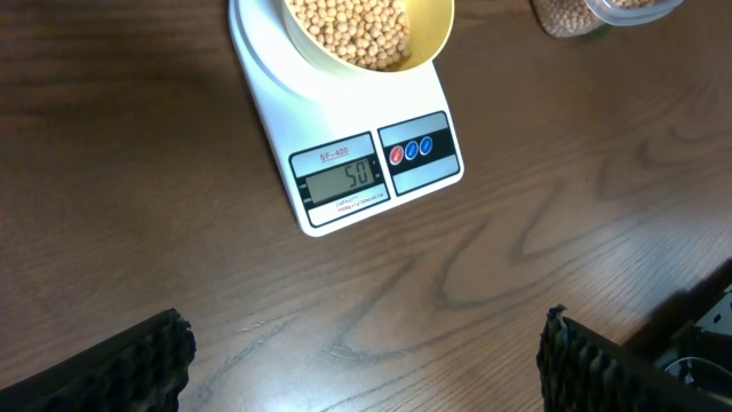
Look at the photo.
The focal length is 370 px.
Of the spot at (639, 355) and the spot at (436, 183), is the latter farther from the camera? Return a boolean. false
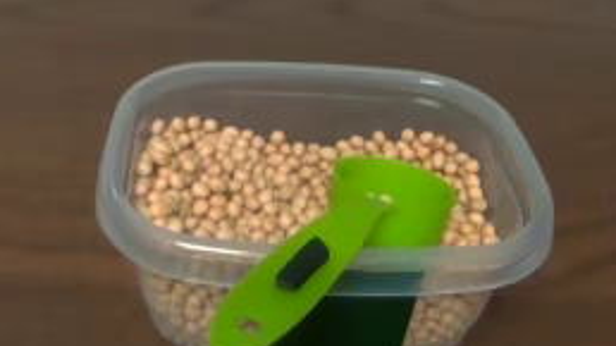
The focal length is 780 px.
Of the spot at (368, 17) and the spot at (242, 96), is the latter farther from the camera? Return a boolean. false
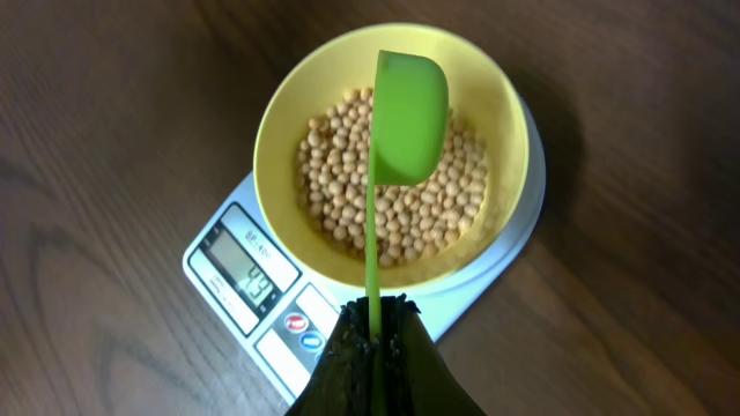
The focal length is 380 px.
Of the spot at (723, 127) and the spot at (335, 21), is the latter farther from the camera? Return a boolean. true
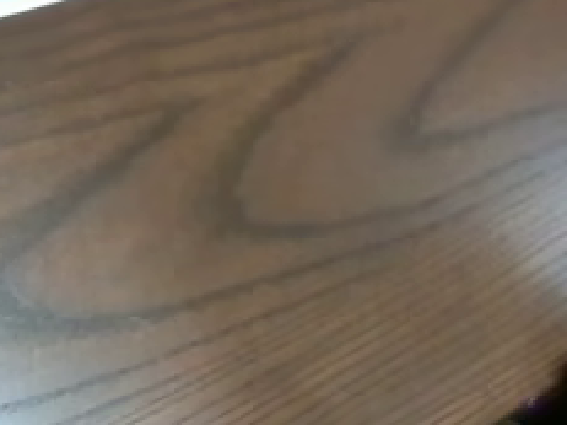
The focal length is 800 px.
Of the spot at (52, 101) and the spot at (349, 25), is the latter farther from the camera? Return a boolean. true
